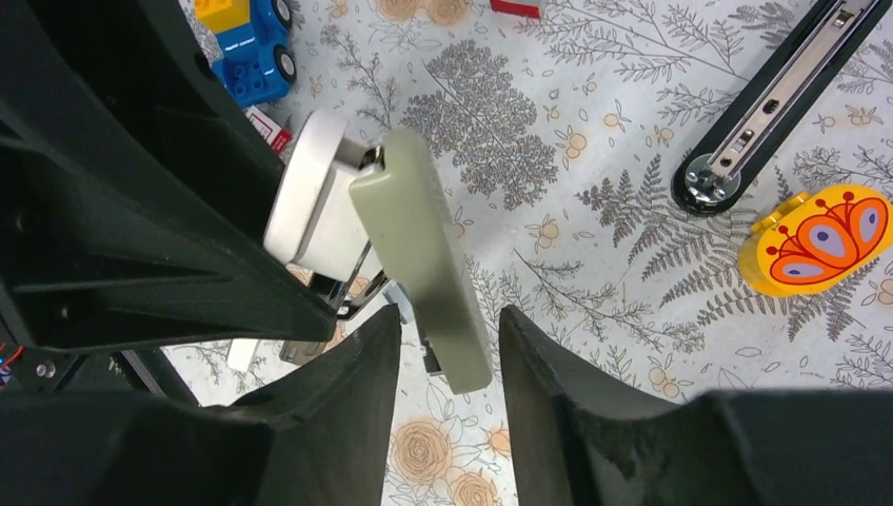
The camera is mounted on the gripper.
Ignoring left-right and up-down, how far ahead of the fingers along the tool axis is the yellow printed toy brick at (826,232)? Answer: 0.069 m
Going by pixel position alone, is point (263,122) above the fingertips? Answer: yes
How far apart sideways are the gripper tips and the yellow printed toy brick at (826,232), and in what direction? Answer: right 0.183 m
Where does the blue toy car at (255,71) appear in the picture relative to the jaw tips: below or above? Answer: above
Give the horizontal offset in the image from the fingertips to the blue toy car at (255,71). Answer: left 0.149 m
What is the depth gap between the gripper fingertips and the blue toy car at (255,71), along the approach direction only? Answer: 0.249 m
